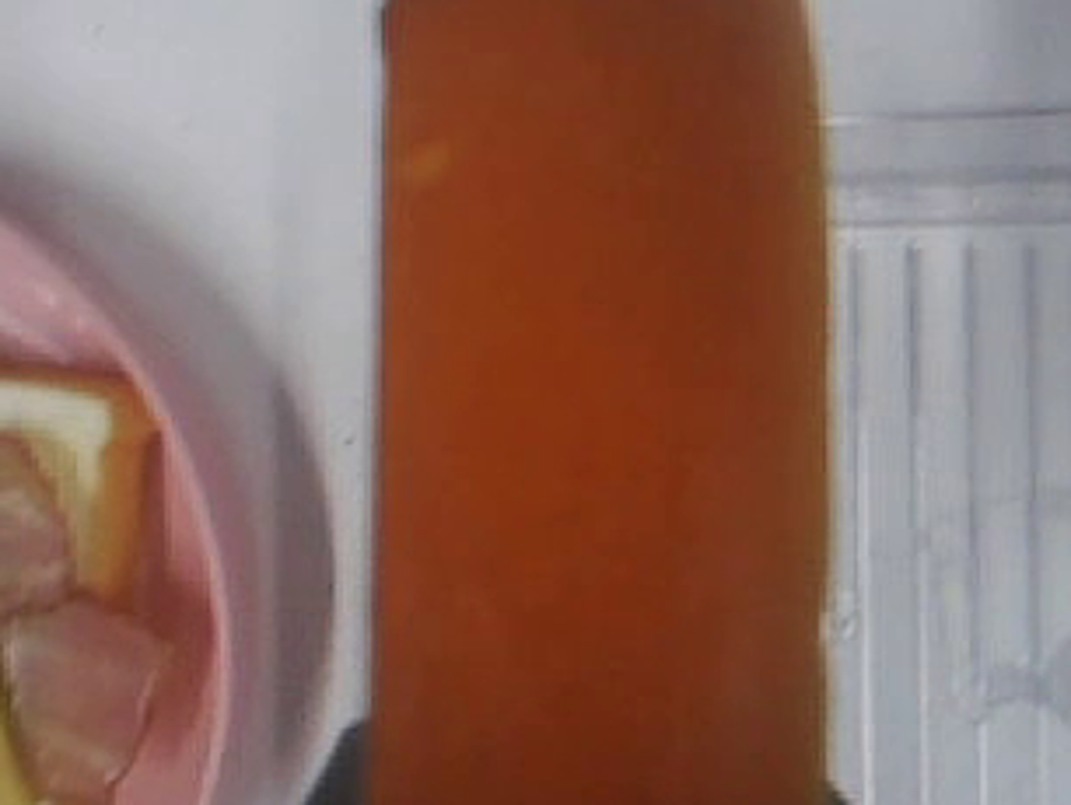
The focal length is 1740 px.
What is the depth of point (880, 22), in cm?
34.0
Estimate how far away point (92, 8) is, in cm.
39.3
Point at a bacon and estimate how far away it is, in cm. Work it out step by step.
Location: (85, 670)
Endpoints: (37, 785), (97, 606)
Apparent span = sqrt((97 - 37)^2 + (785 - 606)^2) = 189 px
Actual span ≈ 4.0 cm
Distance = focal length * actual span / apparent span = 1740 * 4.0 / 189 = 36.8 cm
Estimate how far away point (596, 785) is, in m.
0.07
